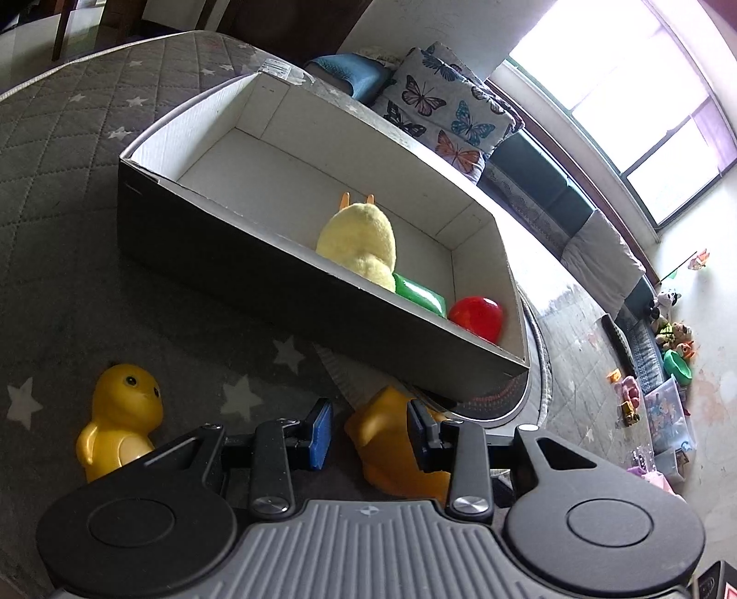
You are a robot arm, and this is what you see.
**Question:** Find the real distance, not the image one, between the spot at pixel (602,85) and the spot at pixel (646,214). Use millimeters.
**Answer:** 1177 mm.

**Question:** The spot at pixel (602,85) is how far from the camera in millimeters?
**Answer:** 1661 mm.

**Question:** How far does the camera sit from the spot at pixel (500,275) in millimeters?
**Answer:** 292 mm.

**Question:** Compared with the spot at pixel (646,214), is the spot at pixel (288,326) farther from the camera? Answer yes or no.
**Answer:** No.

**Question:** What's the length of the vector from the spot at pixel (418,122) to the spot at pixel (127,136) in millimeters?
**Answer:** 1420 mm.

